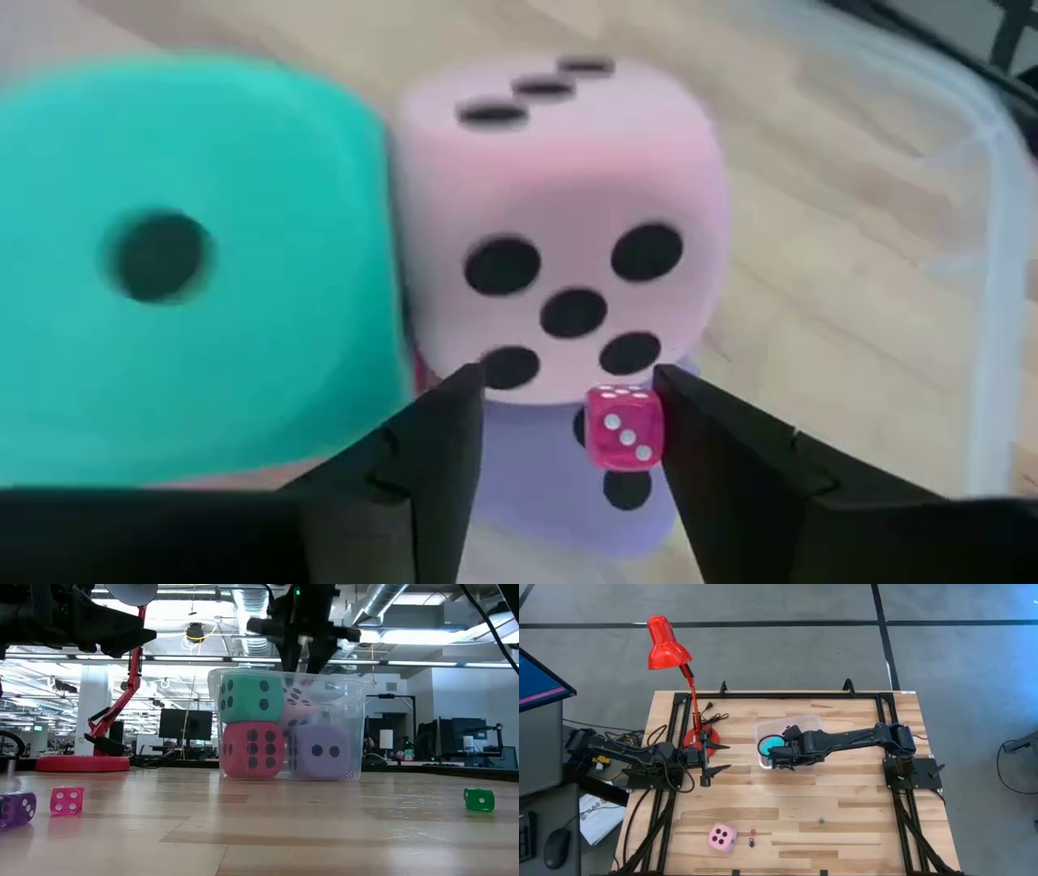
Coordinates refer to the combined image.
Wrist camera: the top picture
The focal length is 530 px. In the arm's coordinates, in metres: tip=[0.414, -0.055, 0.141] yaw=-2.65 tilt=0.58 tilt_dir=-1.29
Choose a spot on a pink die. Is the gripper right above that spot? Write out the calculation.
Pink die: pixel (557, 244)
Spot straight below the gripper: (546, 387)
Error right in the image ≈ -0.003 m
Error up in the image ≈ 0.029 m
Image right, in the arm's axes = (cos(yaw), sin(yaw)) = (cos(-2.65), sin(-2.65)) = (-0.882, -0.472)
Image up, in the arm's axes = (-sin(yaw), cos(yaw)) = (0.472, -0.882)
Move = error right * image right + error up * image up = -0.003 * (-0.882, -0.472) + 0.029 * (0.472, -0.882) = (0.016, -0.024) m
Goal = tip + move = (0.414, -0.055) + (0.016, -0.024) = (0.430, -0.079) m
Length of the move = sqrt(0.016^2 + (-0.024)^2) = 0.029 m
Lined up (within 0.02 m)? 0.029 >= 0.02, so no
